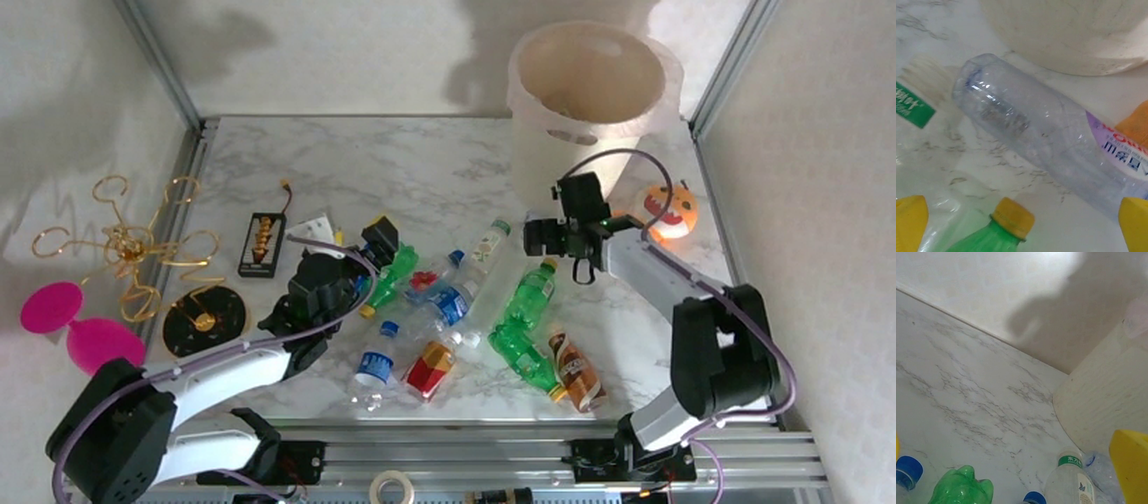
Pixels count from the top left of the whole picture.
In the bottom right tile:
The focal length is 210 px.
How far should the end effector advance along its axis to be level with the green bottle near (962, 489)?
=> about 2 in
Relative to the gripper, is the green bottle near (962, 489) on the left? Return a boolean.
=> true
